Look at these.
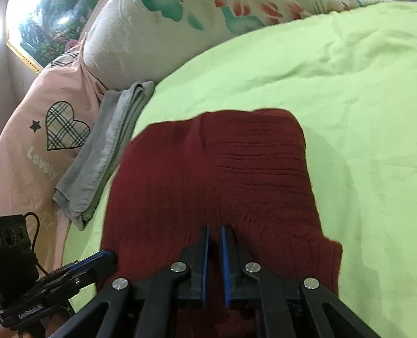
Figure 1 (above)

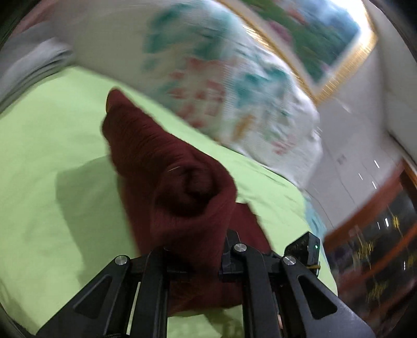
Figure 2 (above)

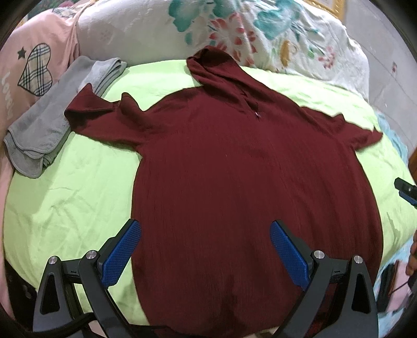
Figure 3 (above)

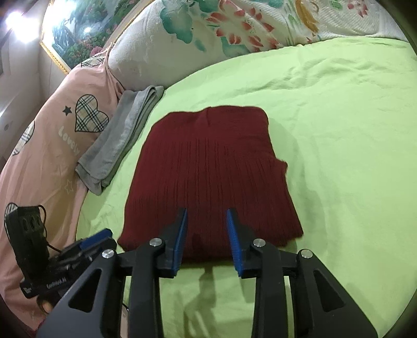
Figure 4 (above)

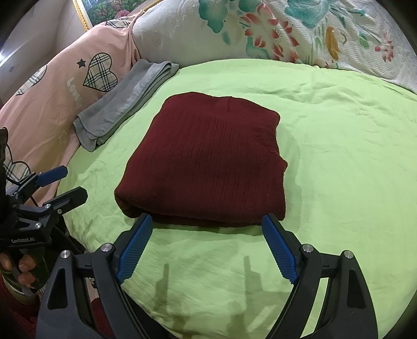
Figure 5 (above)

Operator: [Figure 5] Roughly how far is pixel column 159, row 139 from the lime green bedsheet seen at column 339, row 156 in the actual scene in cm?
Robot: 27.1 cm
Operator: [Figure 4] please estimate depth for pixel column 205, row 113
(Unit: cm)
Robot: 26.3 cm
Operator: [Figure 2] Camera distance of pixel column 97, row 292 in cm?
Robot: 4.4 cm
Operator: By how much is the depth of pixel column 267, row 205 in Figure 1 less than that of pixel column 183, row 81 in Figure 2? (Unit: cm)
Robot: 25.1 cm
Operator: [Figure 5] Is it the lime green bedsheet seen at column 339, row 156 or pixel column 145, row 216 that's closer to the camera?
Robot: pixel column 145, row 216
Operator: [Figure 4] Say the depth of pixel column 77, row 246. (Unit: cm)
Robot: 15.7 cm
